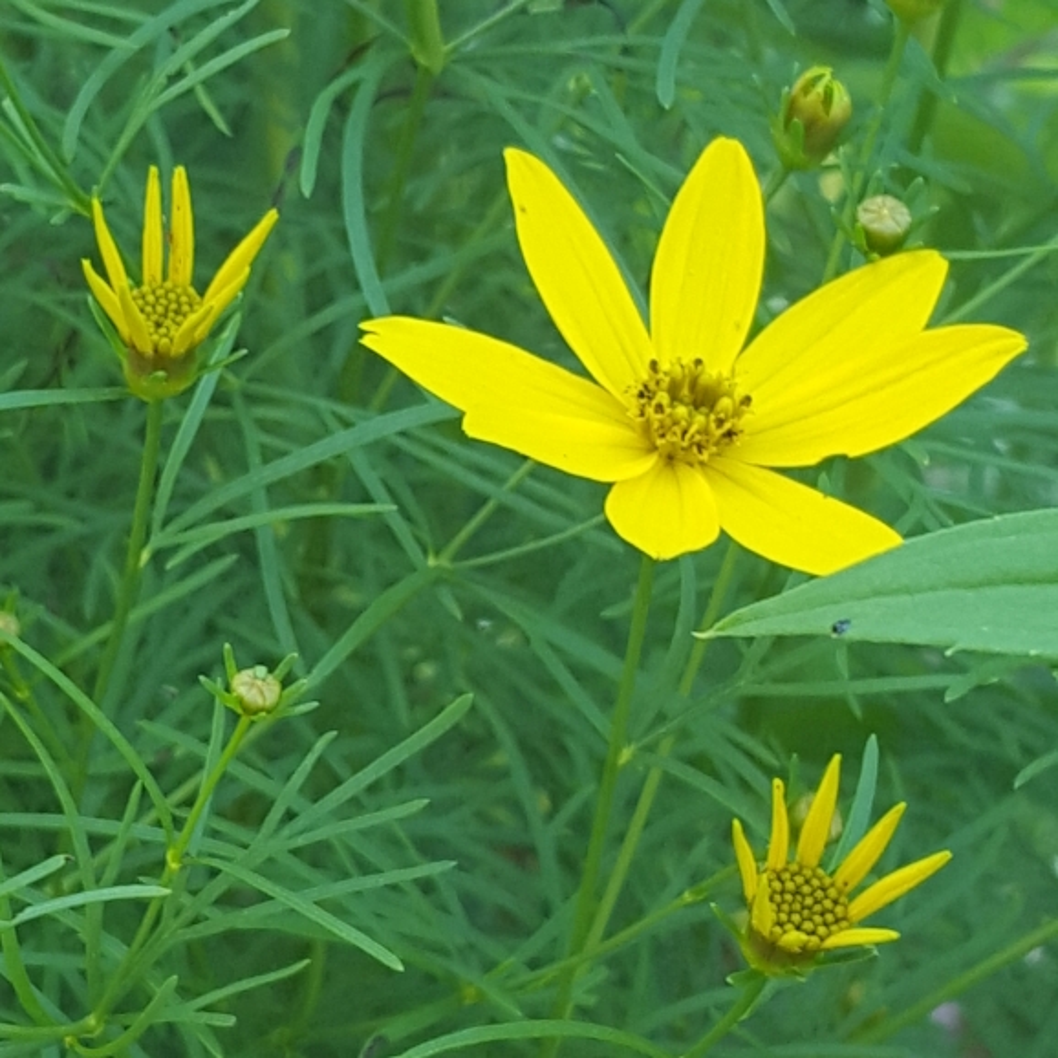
true length of the yellow flower head at (705, 376) (cm): 4.6
physical length of the flower petal at (517, 398) (cm): 2.3
